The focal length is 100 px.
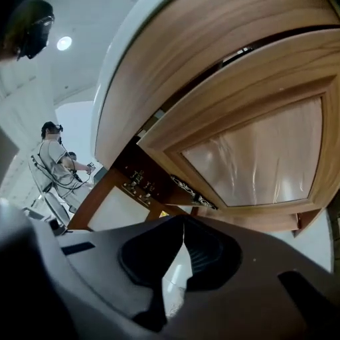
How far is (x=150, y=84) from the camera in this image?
0.09 metres

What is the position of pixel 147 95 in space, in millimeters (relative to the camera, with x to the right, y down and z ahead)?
(-27, -81, 96)

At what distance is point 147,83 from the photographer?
0.280ft

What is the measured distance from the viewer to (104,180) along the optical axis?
328mm

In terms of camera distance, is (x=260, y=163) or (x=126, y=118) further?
(x=126, y=118)

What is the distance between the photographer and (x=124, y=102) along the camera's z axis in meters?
0.12

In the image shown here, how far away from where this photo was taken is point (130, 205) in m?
0.37

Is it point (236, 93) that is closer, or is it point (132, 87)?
point (236, 93)

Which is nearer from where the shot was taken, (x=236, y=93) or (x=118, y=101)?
(x=236, y=93)

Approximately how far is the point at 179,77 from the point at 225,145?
0.08 metres

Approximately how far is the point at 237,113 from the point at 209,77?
0.04 metres

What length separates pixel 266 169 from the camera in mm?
94

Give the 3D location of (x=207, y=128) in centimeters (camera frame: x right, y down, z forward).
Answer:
(3.8, -4.4, 9.6)

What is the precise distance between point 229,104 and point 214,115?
0.02 meters

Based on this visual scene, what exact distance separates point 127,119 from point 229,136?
0.14m

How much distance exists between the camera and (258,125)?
0.07 metres

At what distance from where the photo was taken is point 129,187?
1.245 ft
